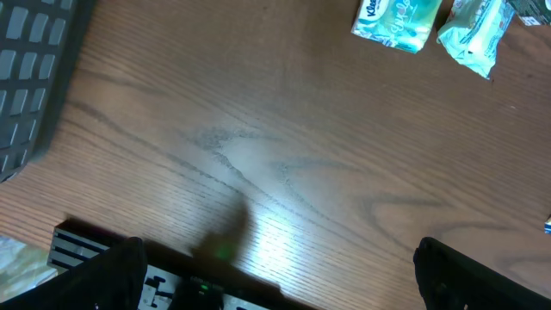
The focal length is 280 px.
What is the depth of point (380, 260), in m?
0.36
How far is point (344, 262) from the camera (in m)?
0.36
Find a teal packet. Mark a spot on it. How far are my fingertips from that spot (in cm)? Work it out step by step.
Where the fingertips would meet: pixel (273, 254), depth ≈ 9.5 cm
Teal packet: pixel (471, 33), depth ≈ 25.8 cm
Ahead = object depth − fingertip depth = 25.8 − 9.5 = 16.3 cm
Right of the fingertips ≈ 18.2 cm
Down from the fingertips ≈ -14.8 cm
Total distance = √(ahead² + right² + down²) = √(16.3² + 18.2² + (-14.8)²) = 28.6 cm
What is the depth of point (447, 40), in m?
0.27
